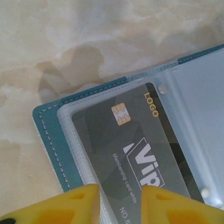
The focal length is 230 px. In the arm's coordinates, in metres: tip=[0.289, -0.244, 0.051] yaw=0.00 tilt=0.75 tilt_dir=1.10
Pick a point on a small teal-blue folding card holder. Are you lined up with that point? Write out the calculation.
Small teal-blue folding card holder: at (47, 131)
Where the gripper would land if it went straight down: (99, 188)
Error right in the picture: about -0.027 m
Error up in the picture: about 0.029 m
Picture right, in the arm's axes = (cos(yaw), sin(yaw)) = (cos(0.00), sin(0.00)) = (1.000, 0.000)
Picture up, in the arm's axes = (-sin(yaw), cos(yaw)) = (0.000, 1.000)
Move = error right * picture right + error up * picture up = -0.027 * (1.000, 0.000) + 0.029 * (0.000, 1.000) = (-0.027, 0.029) m
Target = tip + move = (0.289, -0.244) + (-0.027, 0.029) = (0.262, -0.215) m
Length of the move = sqrt((-0.027)^2 + 0.029^2) = 0.040 m
Lined up (within 0.02 m)? 0.040 >= 0.02, so no
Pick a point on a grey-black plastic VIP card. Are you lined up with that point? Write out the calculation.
Grey-black plastic VIP card: at (128, 146)
Where the gripper would land if it went straight down: (99, 188)
Error right in the picture: about 0.016 m
Error up in the picture: about 0.023 m
Picture right, in the arm's axes = (cos(yaw), sin(yaw)) = (cos(0.00), sin(0.00)) = (1.000, 0.000)
Picture up, in the arm's axes = (-sin(yaw), cos(yaw)) = (0.000, 1.000)
Move = error right * picture right + error up * picture up = 0.016 * (1.000, 0.000) + 0.023 * (0.000, 1.000) = (0.016, 0.023) m
Target = tip + move = (0.289, -0.244) + (0.016, 0.023) = (0.305, -0.221) m
Length of the move = sqrt(0.016^2 + 0.023^2) = 0.028 m
Lined up (within 0.02 m)? 0.028 >= 0.02, so no
